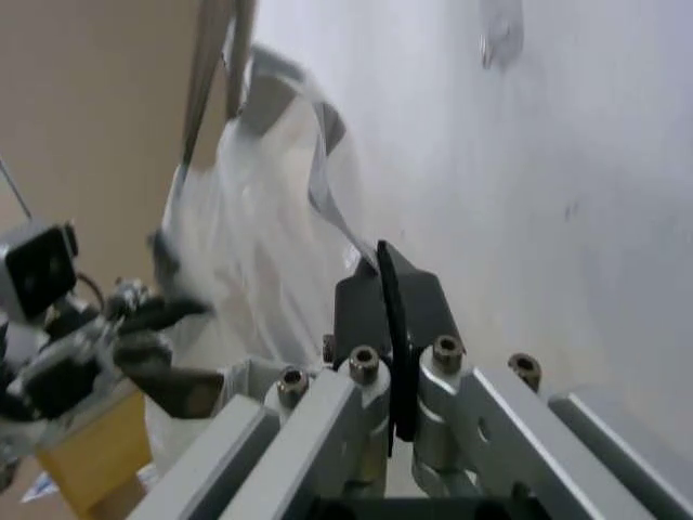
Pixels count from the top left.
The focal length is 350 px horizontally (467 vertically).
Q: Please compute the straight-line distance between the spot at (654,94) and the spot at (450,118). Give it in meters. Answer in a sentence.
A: In the real scene, the spot at (654,94) and the spot at (450,118) are separated by 0.20 meters, point to point.
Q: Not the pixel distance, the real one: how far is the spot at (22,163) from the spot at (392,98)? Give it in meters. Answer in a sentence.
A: Measured point to point, the spot at (22,163) and the spot at (392,98) are 2.16 meters apart.
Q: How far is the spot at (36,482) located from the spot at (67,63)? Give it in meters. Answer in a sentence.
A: The actual distance between the spot at (36,482) and the spot at (67,63) is close to 1.55 meters.
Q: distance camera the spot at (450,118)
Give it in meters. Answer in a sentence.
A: The camera sees the spot at (450,118) at a depth of 0.43 meters.
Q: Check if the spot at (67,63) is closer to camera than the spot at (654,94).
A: No
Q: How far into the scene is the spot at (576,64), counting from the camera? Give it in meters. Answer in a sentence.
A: Along the camera's viewing axis, the spot at (576,64) is 0.29 meters out.
